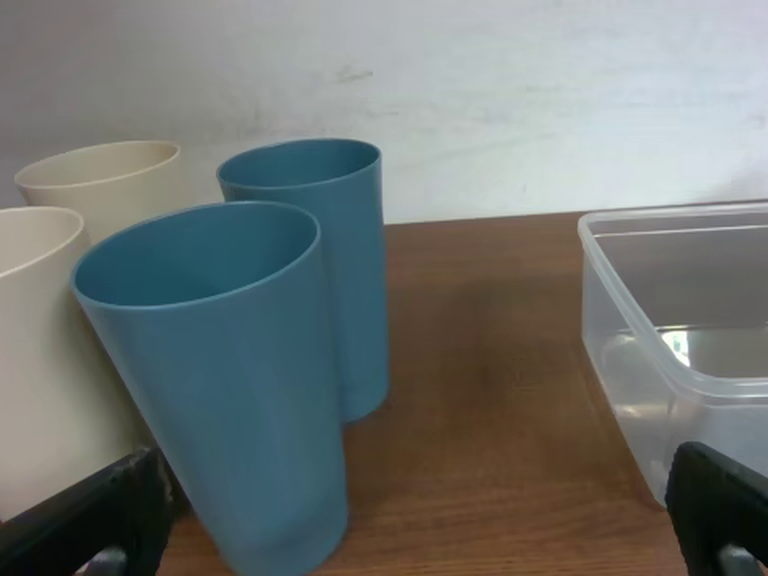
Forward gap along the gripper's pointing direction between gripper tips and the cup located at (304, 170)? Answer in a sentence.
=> The remaining forward travel before the fingers are even with the cup located at (304, 170) is 26.6 cm.
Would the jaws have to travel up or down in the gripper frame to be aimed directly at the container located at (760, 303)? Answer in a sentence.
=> For pointing at the container located at (760, 303), the required vertical shift in the end effector's frame is down.
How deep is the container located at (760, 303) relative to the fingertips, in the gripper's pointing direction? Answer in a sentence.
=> The gripper's remaining advance to be level with the container located at (760, 303) is 28.0 cm.
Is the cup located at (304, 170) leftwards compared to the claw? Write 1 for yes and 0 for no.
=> 1
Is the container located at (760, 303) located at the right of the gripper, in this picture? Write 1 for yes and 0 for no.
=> 1
